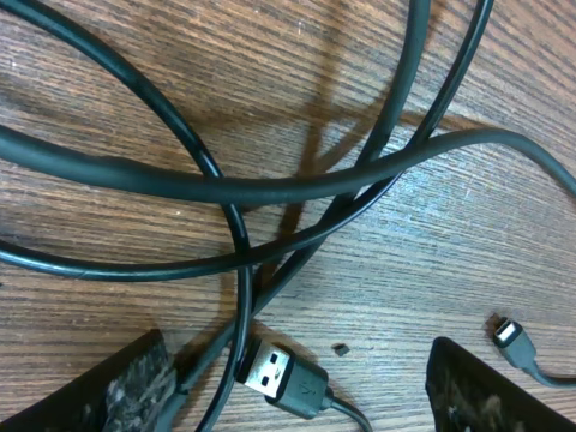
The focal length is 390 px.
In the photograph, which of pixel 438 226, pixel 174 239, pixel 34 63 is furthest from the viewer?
pixel 438 226

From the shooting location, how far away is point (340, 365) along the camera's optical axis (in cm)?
12.5

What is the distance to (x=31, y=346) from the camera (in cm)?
8.6

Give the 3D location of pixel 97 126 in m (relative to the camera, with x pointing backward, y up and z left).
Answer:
(-0.076, 0.017, 0.037)

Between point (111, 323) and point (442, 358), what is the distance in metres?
0.08

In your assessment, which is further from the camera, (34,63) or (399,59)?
(399,59)

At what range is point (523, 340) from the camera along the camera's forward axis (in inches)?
5.97

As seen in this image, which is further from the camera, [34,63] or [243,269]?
[243,269]

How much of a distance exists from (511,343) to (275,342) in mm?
100

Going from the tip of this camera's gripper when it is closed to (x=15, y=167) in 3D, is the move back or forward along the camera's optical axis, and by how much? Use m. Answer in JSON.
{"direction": "back", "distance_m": 0.022}

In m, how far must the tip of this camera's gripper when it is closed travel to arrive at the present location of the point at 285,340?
0.02

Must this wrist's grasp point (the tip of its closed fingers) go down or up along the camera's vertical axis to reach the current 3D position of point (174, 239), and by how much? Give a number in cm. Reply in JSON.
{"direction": "up", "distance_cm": 2.9}

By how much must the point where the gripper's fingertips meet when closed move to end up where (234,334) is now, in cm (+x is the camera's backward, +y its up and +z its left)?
(-0.7, 0.3, 1.6)

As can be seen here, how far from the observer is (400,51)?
0.09 metres

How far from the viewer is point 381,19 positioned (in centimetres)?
8.9

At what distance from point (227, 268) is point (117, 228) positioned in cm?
2.5

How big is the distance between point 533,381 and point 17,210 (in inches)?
8.39

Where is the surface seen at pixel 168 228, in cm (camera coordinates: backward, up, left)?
(-8.8, -0.3, 2.7)

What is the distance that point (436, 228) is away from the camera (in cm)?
11.9

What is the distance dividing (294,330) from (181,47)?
78 mm

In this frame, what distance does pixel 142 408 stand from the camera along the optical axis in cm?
8.3

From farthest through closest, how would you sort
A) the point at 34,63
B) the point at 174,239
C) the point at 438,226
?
the point at 438,226, the point at 174,239, the point at 34,63

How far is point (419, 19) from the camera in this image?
0.09m

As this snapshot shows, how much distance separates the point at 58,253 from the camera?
0.268 ft

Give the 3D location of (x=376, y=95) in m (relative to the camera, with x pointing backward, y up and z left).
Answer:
(-0.096, 0.030, -0.022)
